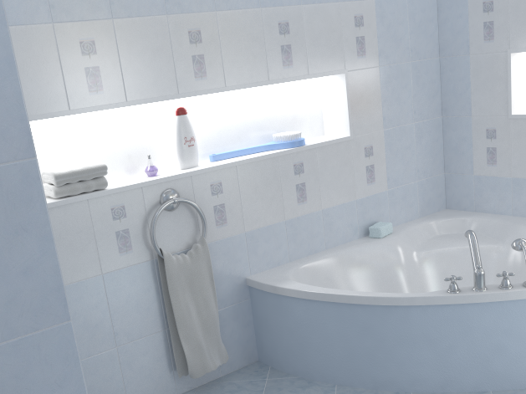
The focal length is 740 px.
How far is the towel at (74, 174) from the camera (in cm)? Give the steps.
Edges: (42, 180), (106, 166)
True size ≈ 27.2 cm
Size in pixels = √((106 - 42)² + (180 - 166)²) = 66 px
Distance from the camera = focal length × true size / size in pixels = 740 × 27.2 / 66 = 305.0 cm
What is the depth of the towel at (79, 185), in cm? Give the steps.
Edges: (44, 192), (107, 183)
True size ≈ 26.4 cm
Size in pixels = √((107 - 44)² + (192 - 183)²) = 64 px
Distance from the camera = focal length × true size / size in pixels = 740 × 26.4 / 64 = 305.2 cm
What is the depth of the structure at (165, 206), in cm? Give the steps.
Edges: (150, 239), (204, 215)
True size ≈ 26.3 cm
Size in pixels = √((204 - 150)² + (239 - 215)²) = 59 px
Distance from the camera = focal length × true size / size in pixels = 740 × 26.3 / 59 = 329.9 cm
